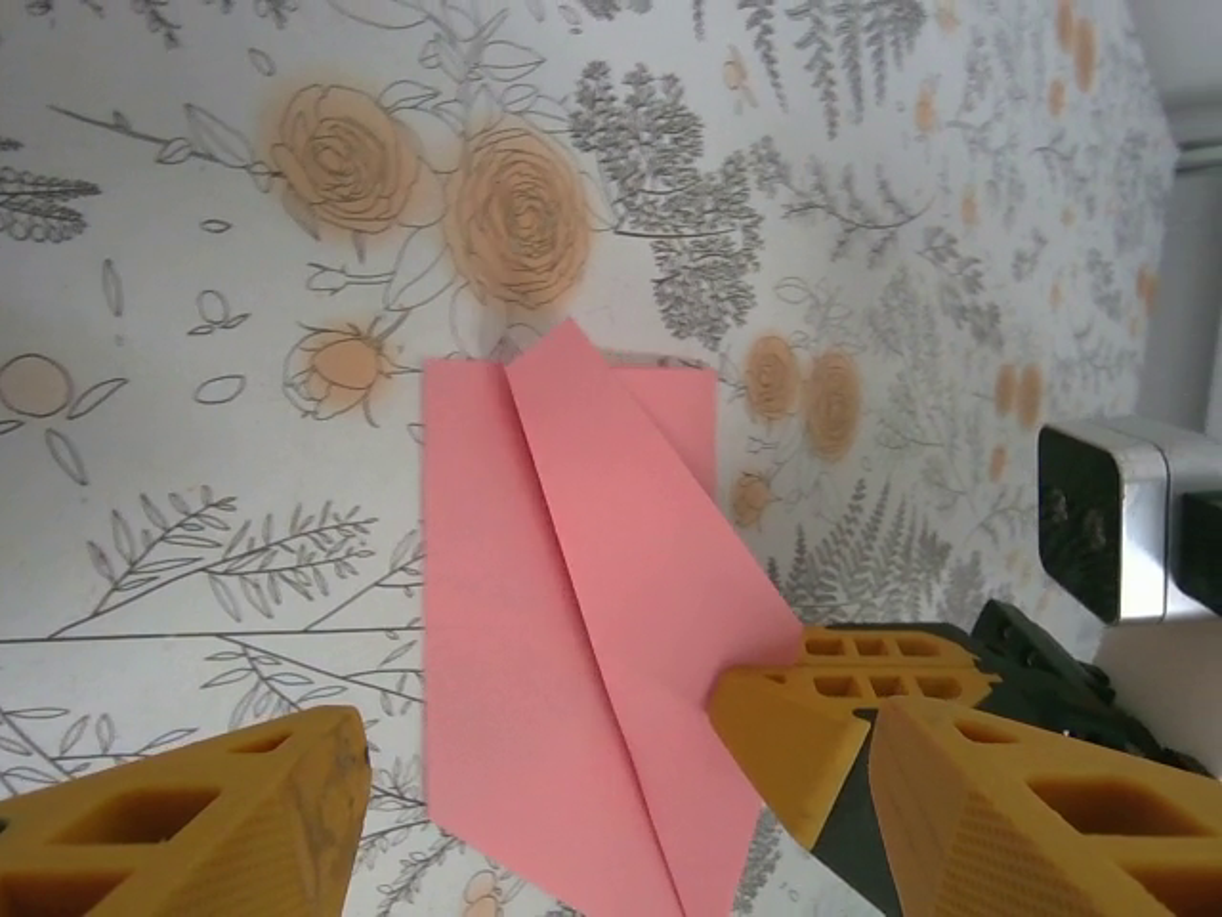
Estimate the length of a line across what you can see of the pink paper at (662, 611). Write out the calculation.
Physical size ~ 4.6 cm
Edge pixels: (589, 637), (764, 577)
Size in the image = sqrt((764 - 589)**2 + (637 - 577)**2) = 185 px
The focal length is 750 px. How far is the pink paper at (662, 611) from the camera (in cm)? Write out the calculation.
Depth = focal length * physical size / size in the image = 750 * 4.6 / 185 = 18.6 cm
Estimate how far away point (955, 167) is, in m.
0.33
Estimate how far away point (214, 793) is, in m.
0.07
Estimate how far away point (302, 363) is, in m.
0.14
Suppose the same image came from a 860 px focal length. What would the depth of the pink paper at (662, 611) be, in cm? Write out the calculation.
Depth = focal length * physical size / size in the image = 860 * 4.6 / 185 = 21.4 cm
